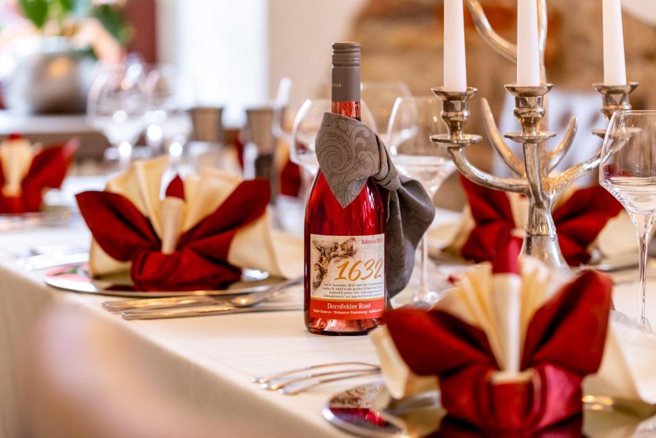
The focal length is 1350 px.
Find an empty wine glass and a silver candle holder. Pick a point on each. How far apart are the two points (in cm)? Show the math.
Empty wine glass: at (418, 163), depth ≈ 164.1 cm
Silver candle holder: at (531, 161), depth ≈ 145.3 cm
Gap in the image plane ≈ 10.9 cm
Depth gap = 164.1 - 145.3 = 18.8 cm
Distance = sqrt(gap in the image plane^2 + depth gap^2) = sqrt(10.9^2 + 18.8^2) = 21.7 cm
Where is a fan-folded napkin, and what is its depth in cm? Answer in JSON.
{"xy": [508, 343], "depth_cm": 112.3}
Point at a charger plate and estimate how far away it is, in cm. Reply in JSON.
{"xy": [126, 285], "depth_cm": 168.1}
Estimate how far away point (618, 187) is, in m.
1.38
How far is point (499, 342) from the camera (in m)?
1.14
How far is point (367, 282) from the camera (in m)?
1.41
